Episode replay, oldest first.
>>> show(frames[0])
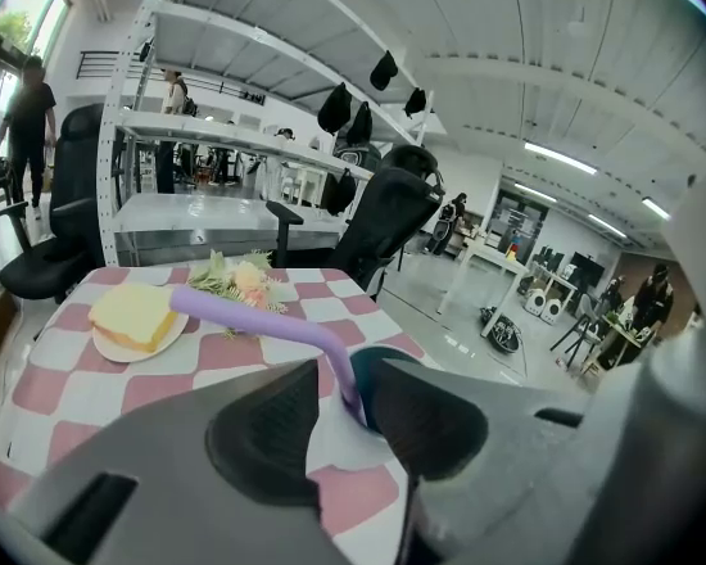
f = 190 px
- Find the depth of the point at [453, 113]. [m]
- Relative to the camera, the point at [453, 113] sits at a depth of 2.4m.
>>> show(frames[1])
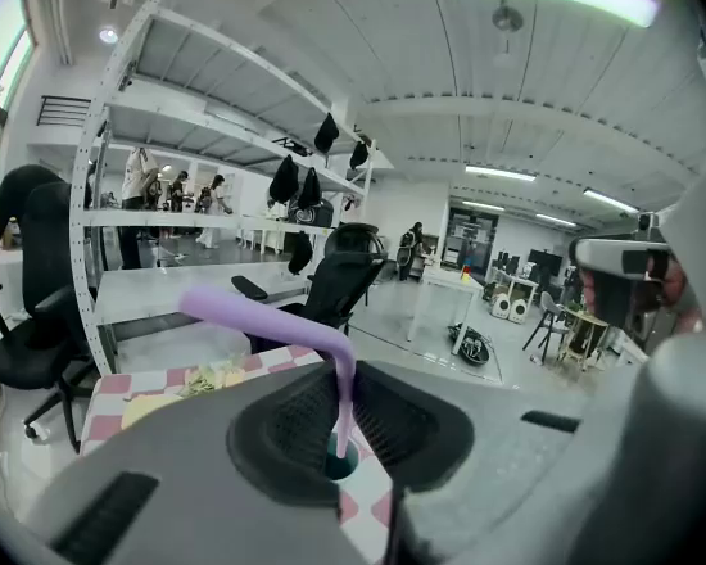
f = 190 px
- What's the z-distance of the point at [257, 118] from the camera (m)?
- From the look of it, the point at [257, 118] is 1.1m from the camera.
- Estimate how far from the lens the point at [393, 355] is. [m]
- The camera is separated from the point at [393, 355] by 1.7m.
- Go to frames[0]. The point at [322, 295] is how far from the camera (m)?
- Relative to the camera, the point at [322, 295] sits at a depth of 0.4m.
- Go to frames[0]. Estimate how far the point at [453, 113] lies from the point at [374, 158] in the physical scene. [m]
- The straight-line distance between the point at [374, 158] and the point at [453, 113] is 2.7m.
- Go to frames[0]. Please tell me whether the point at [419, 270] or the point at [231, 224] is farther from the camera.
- Of the pair the point at [419, 270] and the point at [231, 224], the one farther out is the point at [419, 270].
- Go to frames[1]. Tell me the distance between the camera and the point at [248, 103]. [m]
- The point at [248, 103] appears at a camera distance of 0.9m.
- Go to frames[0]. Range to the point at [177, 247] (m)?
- Relative to the camera, the point at [177, 247] sits at a depth of 1.0m.
